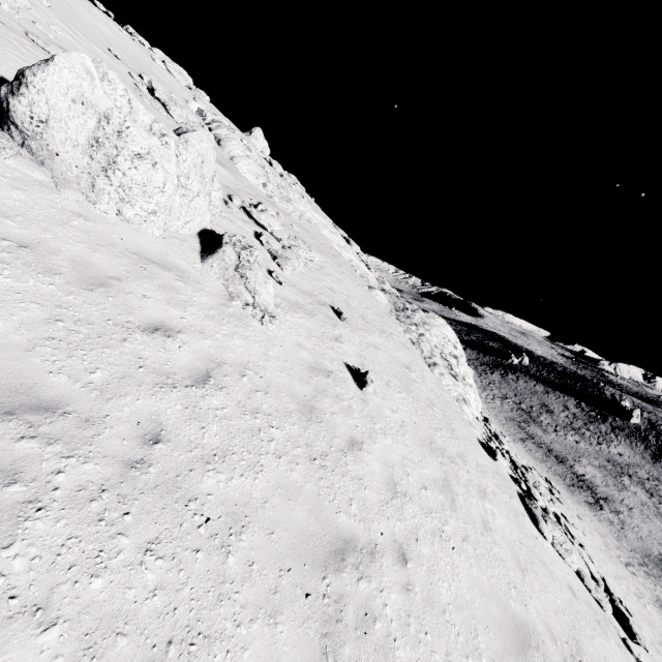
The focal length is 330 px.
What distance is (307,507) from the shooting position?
4773 mm

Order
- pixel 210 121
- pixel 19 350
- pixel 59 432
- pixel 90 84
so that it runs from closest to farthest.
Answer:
pixel 59 432 < pixel 19 350 < pixel 90 84 < pixel 210 121

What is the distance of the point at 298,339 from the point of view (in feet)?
28.2

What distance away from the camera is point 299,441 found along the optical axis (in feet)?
18.8

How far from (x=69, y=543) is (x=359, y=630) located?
3281 millimetres

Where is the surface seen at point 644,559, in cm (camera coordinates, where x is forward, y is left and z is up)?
(2858, -2710, -1969)

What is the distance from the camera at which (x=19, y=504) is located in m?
2.82

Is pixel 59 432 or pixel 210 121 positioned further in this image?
pixel 210 121

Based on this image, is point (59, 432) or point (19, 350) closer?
point (59, 432)

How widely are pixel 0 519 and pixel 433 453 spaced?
28.3 ft

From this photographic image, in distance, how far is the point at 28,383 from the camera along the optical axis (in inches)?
141

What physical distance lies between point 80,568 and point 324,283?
1207 centimetres

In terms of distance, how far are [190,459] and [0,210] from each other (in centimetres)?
480

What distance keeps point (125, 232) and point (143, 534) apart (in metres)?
5.90

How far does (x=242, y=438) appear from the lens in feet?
16.2

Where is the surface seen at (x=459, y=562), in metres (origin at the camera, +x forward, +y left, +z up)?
(6.22, -2.42, -4.35)

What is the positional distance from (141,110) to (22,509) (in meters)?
7.80

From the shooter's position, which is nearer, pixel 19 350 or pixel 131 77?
pixel 19 350

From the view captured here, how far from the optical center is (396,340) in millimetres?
15219

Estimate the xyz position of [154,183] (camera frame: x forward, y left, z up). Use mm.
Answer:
(6805, 3626, 3030)

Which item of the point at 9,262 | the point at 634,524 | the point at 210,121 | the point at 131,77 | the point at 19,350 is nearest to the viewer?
the point at 19,350

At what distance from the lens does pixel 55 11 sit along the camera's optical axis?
13.6m

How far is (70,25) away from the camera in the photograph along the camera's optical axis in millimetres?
13938
